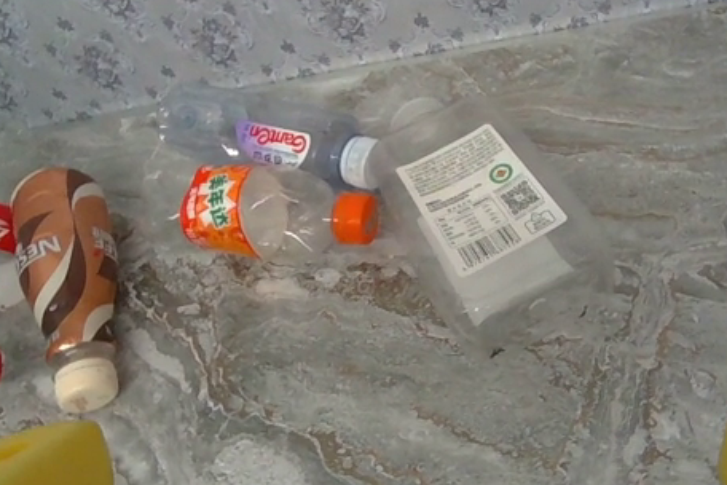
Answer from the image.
Q: To bring the orange cap at x=354, y=209 to the white printed label at x=479, y=200, should the robot move it toward the left or the right side of the image?
A: Right.
Q: If the camera-carrying gripper advances 100 mm, do the fingertips stop short of the point even with the white printed label at x=479, y=200? (yes/no)
A: Yes.
